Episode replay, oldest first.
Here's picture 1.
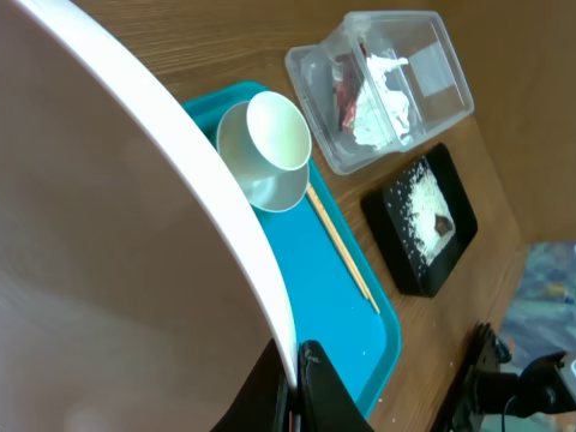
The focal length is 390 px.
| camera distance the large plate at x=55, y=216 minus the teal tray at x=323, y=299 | -34.2 cm |
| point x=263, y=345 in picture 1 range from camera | 11.5 cm |
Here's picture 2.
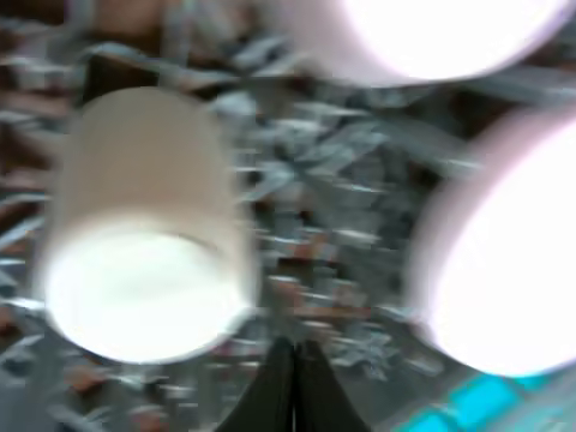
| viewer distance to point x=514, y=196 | 17.4 cm |
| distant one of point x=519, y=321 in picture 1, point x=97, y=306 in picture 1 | point x=519, y=321 in picture 1 |
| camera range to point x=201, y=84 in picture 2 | 19.2 cm |
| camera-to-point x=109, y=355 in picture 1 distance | 15.8 cm |
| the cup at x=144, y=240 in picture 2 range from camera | 11.8 cm |
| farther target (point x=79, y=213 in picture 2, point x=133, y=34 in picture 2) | point x=133, y=34 in picture 2 |
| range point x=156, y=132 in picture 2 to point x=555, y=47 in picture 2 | 24.5 cm |
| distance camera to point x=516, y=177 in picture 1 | 100.3 cm |
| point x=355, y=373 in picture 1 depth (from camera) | 48.6 cm |
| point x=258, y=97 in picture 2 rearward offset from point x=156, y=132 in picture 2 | 4.9 cm |
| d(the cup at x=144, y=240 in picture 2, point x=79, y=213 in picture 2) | 2.4 cm |
